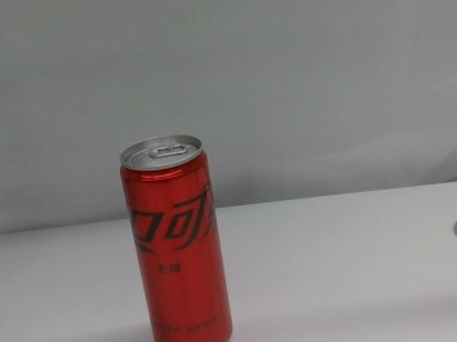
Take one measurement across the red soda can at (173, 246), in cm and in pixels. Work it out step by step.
Physical size ~ 5.2 cm
Edges: (138, 252), (218, 239)
Size in the image = sqrt((218 - 138)**2 + (252 - 239)**2) = 81 px
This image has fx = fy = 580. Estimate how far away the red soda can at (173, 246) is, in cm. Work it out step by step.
Distance from the camera = focal length * physical size / size in the image = 580 * 5.2 / 81 = 37.2 cm
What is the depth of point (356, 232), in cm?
52.4
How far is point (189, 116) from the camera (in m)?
0.60
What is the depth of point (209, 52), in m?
0.58
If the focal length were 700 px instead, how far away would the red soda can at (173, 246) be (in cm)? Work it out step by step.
Distance from the camera = focal length * physical size / size in the image = 700 * 5.2 / 81 = 44.9 cm
